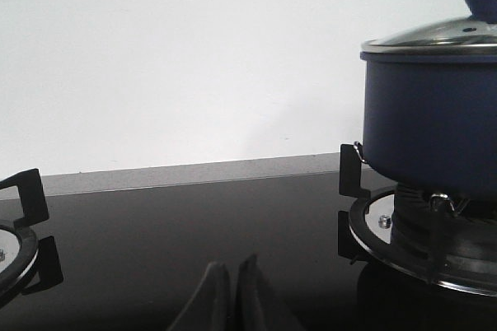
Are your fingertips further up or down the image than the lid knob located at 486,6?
In the image, the fingertips appear further down.
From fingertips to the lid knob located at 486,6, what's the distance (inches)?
About 10.5 inches straight-line.
